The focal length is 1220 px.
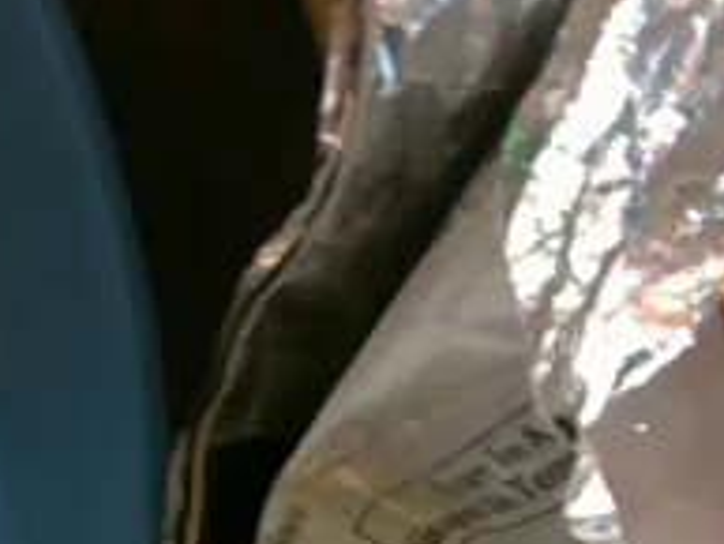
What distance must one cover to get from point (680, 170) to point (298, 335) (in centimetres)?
3.3

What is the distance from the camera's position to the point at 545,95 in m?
0.090

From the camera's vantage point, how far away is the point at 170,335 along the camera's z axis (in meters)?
0.140

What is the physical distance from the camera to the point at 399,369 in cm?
8.6

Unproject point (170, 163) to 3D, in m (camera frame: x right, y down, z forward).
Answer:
(-0.022, -0.012, 0.138)

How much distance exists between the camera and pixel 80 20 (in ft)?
0.438

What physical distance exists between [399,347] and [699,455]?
0.080 metres

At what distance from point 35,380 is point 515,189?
71 millimetres

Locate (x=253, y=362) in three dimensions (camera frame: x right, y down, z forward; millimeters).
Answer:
(-9, 7, 96)

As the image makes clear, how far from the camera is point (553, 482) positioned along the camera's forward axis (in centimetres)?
8.6

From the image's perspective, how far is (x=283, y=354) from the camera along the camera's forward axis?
0.096 m

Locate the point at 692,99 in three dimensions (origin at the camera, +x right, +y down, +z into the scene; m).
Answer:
(0.026, -0.013, 0.098)

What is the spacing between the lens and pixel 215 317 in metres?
0.141

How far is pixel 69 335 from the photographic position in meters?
0.136

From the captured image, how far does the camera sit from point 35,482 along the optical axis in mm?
139

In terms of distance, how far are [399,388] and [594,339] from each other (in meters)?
0.018
